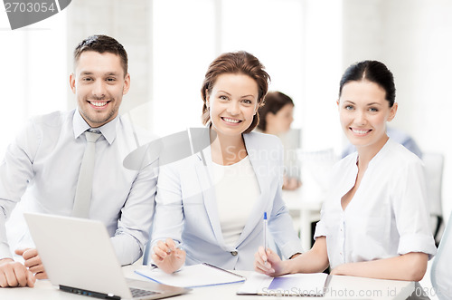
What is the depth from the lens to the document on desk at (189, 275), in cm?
229.0
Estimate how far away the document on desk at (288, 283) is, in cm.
221.3
